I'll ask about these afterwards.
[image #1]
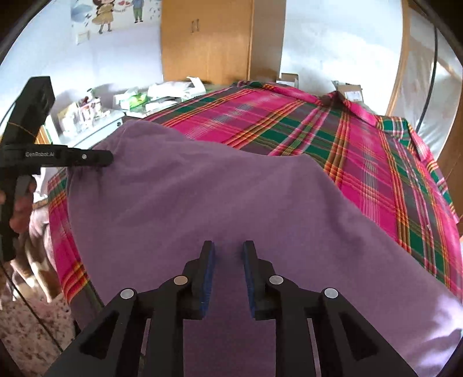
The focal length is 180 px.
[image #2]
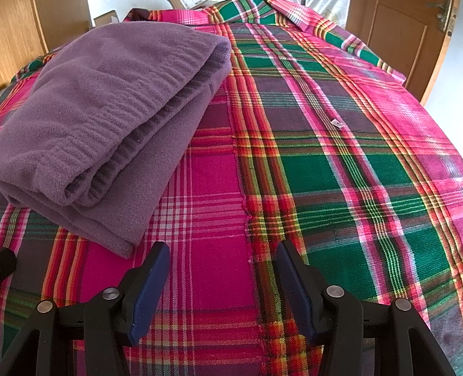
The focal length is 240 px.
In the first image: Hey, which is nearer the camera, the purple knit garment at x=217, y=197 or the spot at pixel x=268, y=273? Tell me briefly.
Looks like the spot at pixel x=268, y=273.
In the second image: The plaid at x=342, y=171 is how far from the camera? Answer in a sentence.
It's roughly 6.5 inches from the lens.
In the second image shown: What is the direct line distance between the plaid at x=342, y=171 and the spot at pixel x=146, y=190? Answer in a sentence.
It's about 5.4 inches.
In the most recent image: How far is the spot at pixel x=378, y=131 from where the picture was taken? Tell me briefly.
7.8 inches.
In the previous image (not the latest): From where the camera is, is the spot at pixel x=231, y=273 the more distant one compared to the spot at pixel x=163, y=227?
No
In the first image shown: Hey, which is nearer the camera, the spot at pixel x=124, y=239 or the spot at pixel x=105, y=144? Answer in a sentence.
The spot at pixel x=124, y=239 is closest.
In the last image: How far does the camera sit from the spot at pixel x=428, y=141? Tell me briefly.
Somewhere near 7.7 inches.
